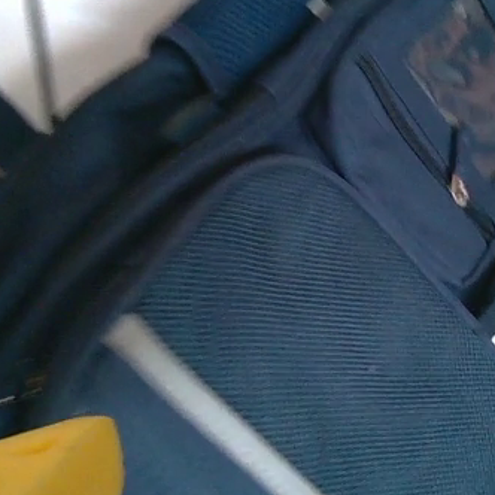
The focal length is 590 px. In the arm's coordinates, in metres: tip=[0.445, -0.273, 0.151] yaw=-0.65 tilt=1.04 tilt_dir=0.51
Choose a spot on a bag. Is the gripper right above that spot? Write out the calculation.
Bag: pixel (263, 257)
Going straight down, the gripper lands at: (148, 472)
Error right in the image ≈ 0.028 m
Error up in the image ≈ 0.066 m
Image right, in the arm's axes = (cos(yaw), sin(yaw)) = (cos(-0.65), sin(-0.65)) = (0.796, -0.605)
Image up, in the arm's axes = (-sin(yaw), cos(yaw)) = (0.605, 0.796)
Move = error right × image right + error up × image up = 0.028 × (0.796, -0.605) + 0.066 × (0.605, 0.796) = (0.062, 0.036) m
Target = tip + move = (0.445, -0.273) + (0.062, 0.036) = (0.507, -0.237) m
Distance to move = √(0.062² + 0.036²) = 0.072 m
Lined up (within 0.02 m)? 0.072 ≥ 0.02, so no
